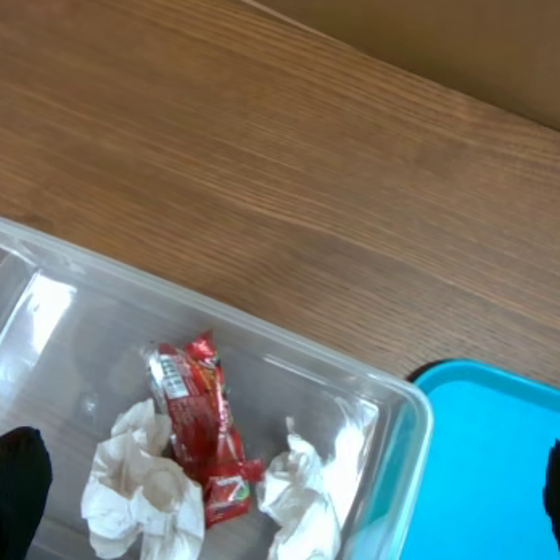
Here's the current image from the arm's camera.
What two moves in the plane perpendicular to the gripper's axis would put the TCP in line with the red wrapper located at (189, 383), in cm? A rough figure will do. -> 8 centimetres to the left, then 16 centimetres down.
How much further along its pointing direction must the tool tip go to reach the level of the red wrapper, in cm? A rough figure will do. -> 22 centimetres.
